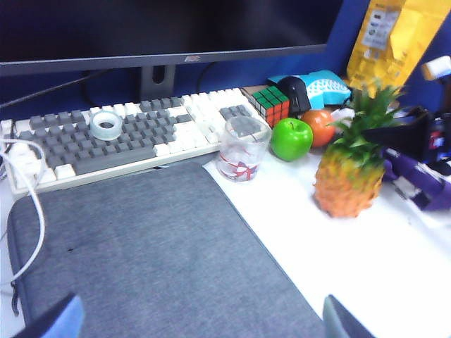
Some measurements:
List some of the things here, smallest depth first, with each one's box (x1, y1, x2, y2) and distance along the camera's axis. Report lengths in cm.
1. black computer monitor: [0, 0, 342, 76]; 34.3 cm
2. gray desk mat: [8, 163, 324, 338]; 39.1 cm
3. clear plastic cup: [216, 116, 271, 182]; 49.6 cm
4. white tape roll: [89, 111, 123, 141]; 50.5 cm
5. white and gray keyboard: [6, 89, 262, 196]; 53.8 cm
6. green apple: [271, 118, 313, 161]; 58.9 cm
7. rubik's cube: [249, 86, 289, 127]; 63.2 cm
8. black computer mouse: [276, 75, 311, 118]; 68.8 cm
9. yellow bag: [347, 0, 451, 95]; 75.1 cm

